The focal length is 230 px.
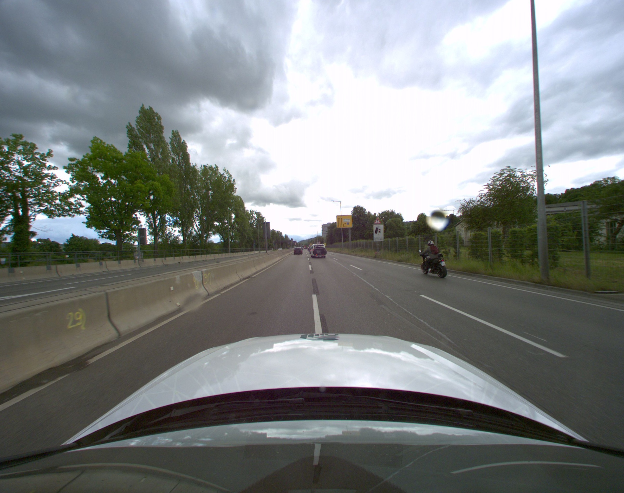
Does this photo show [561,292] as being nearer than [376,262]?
Yes

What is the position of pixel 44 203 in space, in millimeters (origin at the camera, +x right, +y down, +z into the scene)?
(-21343, -3195, 18321)

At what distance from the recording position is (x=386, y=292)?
24.7 ft

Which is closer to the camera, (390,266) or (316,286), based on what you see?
(316,286)

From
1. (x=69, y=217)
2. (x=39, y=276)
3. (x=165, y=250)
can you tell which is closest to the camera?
(x=39, y=276)

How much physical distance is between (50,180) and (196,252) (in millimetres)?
35471

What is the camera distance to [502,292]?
22.9ft

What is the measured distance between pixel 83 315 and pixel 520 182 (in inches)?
1816

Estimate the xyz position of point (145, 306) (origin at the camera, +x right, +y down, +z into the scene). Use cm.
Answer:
(-362, 129, 496)

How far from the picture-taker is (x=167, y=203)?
2687 centimetres

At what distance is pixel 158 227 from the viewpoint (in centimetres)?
3027

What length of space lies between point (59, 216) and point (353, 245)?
138 ft

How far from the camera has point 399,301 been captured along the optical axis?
6.31 meters

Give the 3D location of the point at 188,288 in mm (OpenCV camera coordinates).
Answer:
(-3686, 1242, 6712)

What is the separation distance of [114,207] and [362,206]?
6184 cm

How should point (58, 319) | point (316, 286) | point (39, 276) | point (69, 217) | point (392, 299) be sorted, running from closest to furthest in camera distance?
point (58, 319) → point (392, 299) → point (316, 286) → point (39, 276) → point (69, 217)

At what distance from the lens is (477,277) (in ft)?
32.9

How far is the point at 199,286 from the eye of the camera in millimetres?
7341

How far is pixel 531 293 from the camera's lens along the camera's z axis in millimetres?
6751

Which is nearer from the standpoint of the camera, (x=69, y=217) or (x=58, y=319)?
(x=58, y=319)

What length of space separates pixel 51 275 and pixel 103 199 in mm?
12794

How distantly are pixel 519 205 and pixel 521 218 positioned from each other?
185cm

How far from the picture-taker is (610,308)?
17.0ft
